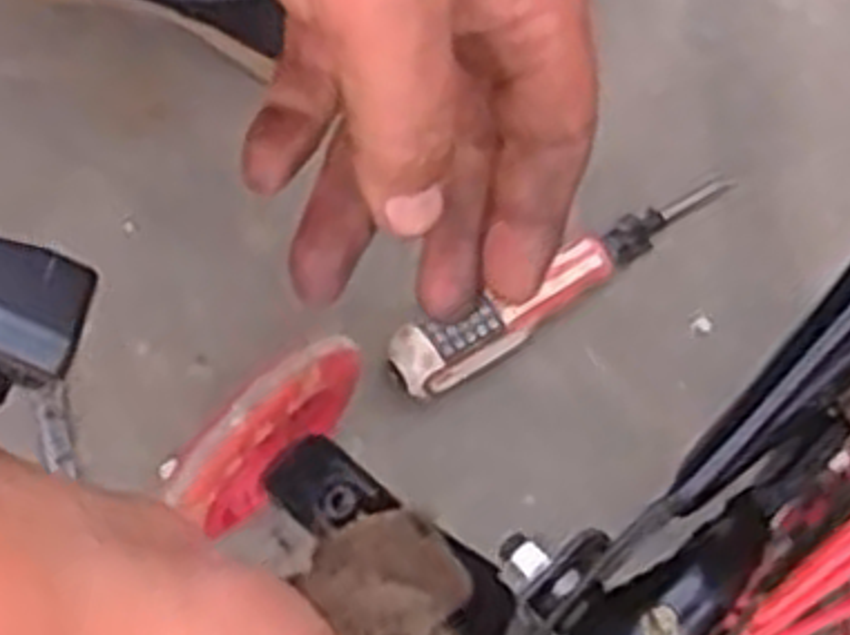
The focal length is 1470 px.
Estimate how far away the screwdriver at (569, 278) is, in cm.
66.1
